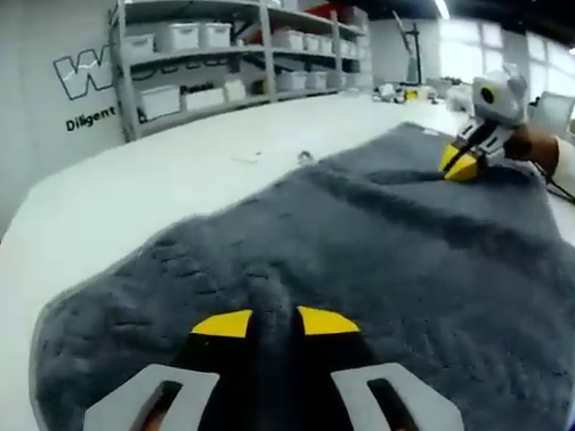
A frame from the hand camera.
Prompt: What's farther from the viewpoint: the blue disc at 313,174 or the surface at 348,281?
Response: not found

